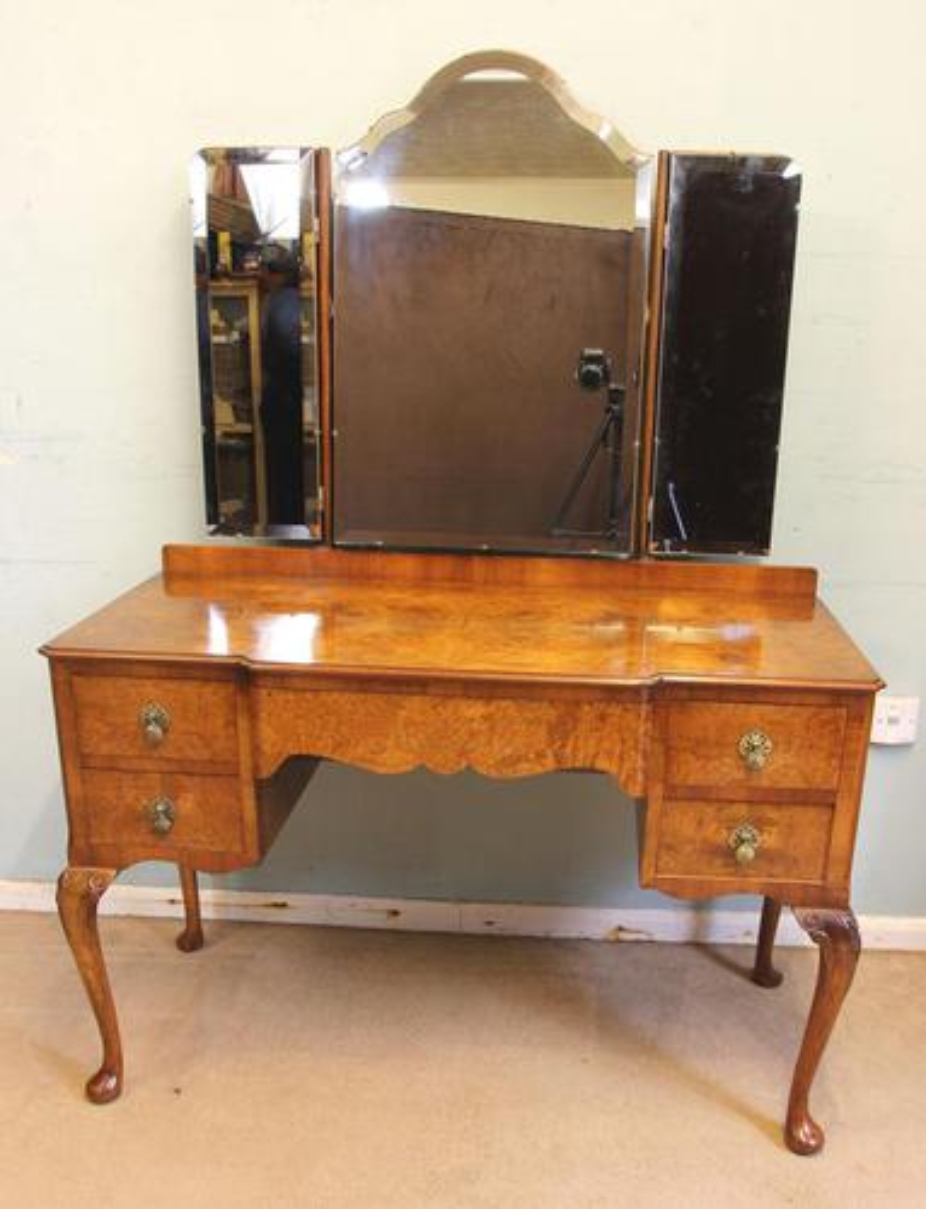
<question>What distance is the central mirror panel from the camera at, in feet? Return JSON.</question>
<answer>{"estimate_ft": 6.6}</answer>
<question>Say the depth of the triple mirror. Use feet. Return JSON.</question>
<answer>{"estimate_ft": 6.6}</answer>
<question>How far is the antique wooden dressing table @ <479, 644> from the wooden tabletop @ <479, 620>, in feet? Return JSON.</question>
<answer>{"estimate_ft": 0.4}</answer>
